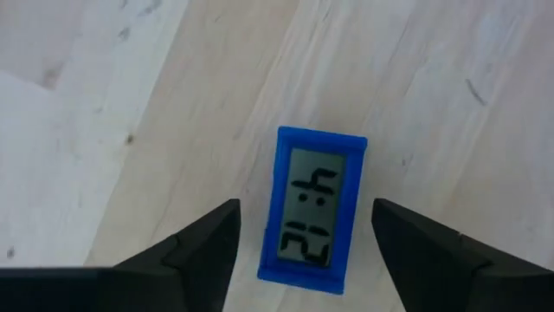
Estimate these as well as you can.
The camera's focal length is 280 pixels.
What planar move lines the claw up with the small blue digital clock @ (316, 177), no forward motion (metres)? 0.004 to the right; 0.013 up
